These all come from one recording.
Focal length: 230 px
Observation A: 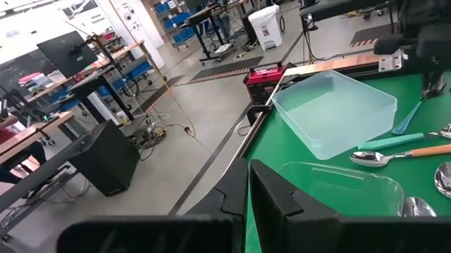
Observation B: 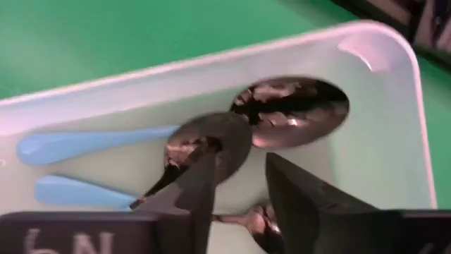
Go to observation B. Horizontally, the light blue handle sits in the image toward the left.
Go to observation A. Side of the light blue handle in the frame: right.
